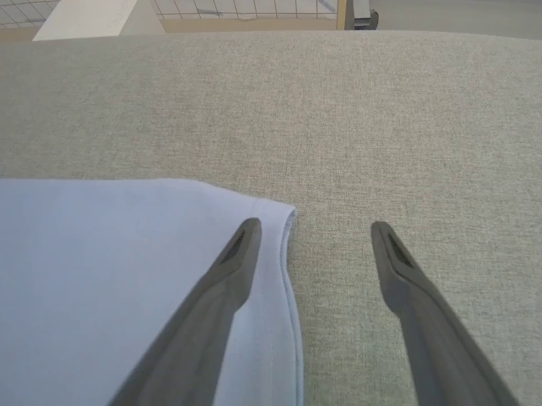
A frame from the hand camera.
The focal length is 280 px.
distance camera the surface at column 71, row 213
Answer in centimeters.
17.5
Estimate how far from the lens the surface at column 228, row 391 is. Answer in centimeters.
12.7
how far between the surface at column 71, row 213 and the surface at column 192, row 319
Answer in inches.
5.8
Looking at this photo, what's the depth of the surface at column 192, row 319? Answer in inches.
2.7
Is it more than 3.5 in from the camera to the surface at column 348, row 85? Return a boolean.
true
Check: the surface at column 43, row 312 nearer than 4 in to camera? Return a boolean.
false
